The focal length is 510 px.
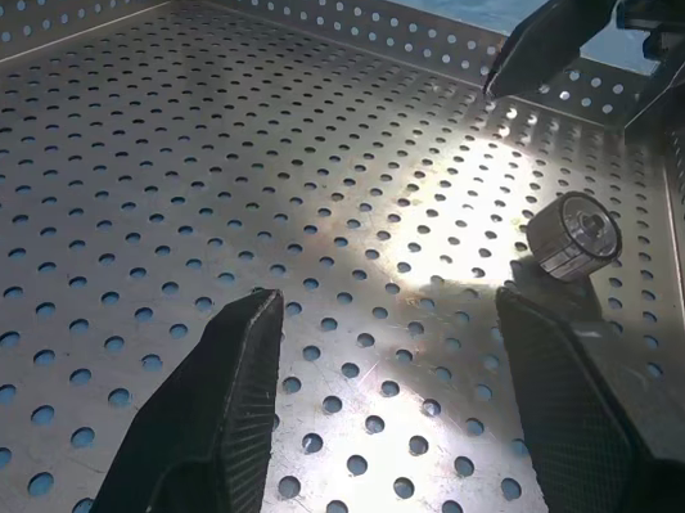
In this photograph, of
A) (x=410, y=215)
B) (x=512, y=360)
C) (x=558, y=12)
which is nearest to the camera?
(x=512, y=360)

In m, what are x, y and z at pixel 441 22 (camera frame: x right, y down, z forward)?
(0.072, -0.170, 0.364)

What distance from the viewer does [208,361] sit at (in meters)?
0.074

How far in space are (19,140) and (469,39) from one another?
0.973 ft

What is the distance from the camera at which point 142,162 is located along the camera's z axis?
0.247 m

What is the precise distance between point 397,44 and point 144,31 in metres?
0.187

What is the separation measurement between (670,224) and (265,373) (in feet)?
0.898

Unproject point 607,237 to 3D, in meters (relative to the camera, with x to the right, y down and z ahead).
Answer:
(0.116, -0.008, 0.220)

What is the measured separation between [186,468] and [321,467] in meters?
0.098

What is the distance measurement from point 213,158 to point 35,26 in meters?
0.171

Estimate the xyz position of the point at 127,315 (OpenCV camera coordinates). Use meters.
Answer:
(-0.077, 0.021, 0.178)

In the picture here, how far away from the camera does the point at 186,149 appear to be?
0.855 feet

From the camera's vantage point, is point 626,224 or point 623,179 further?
point 623,179

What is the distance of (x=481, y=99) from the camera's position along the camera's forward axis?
0.358 metres

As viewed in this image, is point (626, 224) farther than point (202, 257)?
Yes

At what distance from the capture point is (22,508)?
0.127 m

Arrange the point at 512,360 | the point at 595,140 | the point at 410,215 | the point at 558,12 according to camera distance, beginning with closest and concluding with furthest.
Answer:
the point at 512,360
the point at 558,12
the point at 410,215
the point at 595,140

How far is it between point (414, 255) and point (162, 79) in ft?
0.665

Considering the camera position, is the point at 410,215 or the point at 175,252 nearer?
the point at 175,252

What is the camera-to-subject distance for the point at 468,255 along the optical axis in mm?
233

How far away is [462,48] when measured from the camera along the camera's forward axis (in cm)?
36.8

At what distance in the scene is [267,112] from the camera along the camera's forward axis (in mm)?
300

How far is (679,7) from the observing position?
7.60 inches
